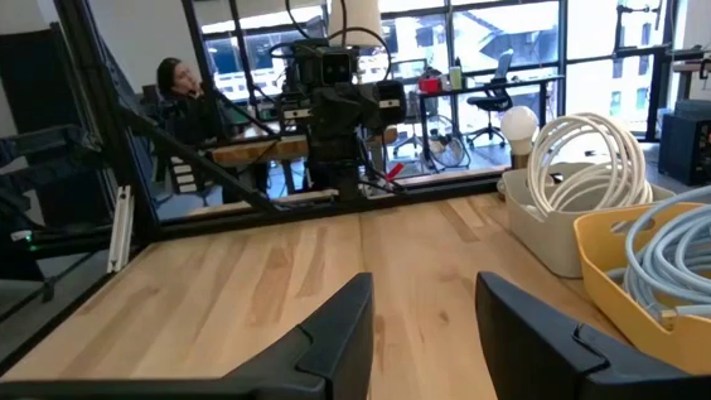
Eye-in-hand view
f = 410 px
[request] Does aligning the hand with the yellow bin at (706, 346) involve moving right?
[reply] yes
[request] In the approach direction, what's the distance between the fingertips and the yellow bin, in cm? Roughly is fine.
[reply] approximately 12 centimeters
